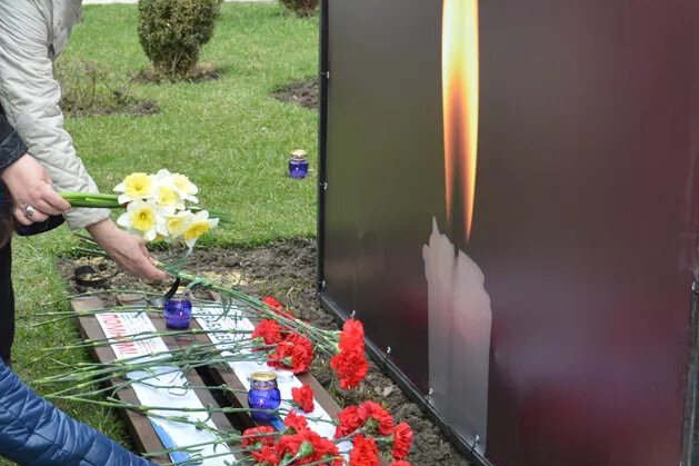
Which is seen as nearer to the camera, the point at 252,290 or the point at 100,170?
the point at 252,290

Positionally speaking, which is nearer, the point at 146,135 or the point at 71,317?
the point at 71,317

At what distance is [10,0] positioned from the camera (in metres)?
3.61

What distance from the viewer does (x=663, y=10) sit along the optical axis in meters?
2.81

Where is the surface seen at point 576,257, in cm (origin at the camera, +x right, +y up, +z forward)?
(46, -5, 322)

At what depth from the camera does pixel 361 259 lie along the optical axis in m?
4.60

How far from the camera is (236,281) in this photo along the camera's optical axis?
5.35 meters

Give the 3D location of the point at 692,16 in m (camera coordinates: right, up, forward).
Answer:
(0.59, 0.37, 2.71)

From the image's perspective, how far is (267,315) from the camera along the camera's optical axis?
4.42m

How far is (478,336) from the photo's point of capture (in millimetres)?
3779

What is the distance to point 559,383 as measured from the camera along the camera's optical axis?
3351 mm

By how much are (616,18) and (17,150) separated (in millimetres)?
1369

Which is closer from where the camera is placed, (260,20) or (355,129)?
(355,129)

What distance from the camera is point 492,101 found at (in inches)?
139

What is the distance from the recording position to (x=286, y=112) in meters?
7.84

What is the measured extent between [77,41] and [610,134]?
23.5ft

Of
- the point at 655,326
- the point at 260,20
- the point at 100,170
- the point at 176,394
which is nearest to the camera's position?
the point at 655,326

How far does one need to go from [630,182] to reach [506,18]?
596 mm

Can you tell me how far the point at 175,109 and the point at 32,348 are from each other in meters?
3.41

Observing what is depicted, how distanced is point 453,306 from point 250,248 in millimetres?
1973

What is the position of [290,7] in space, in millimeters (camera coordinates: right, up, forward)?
(-401, 1545, 10701)

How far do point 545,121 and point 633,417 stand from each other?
640 millimetres

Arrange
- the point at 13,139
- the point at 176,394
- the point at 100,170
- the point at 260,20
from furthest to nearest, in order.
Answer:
1. the point at 260,20
2. the point at 100,170
3. the point at 176,394
4. the point at 13,139
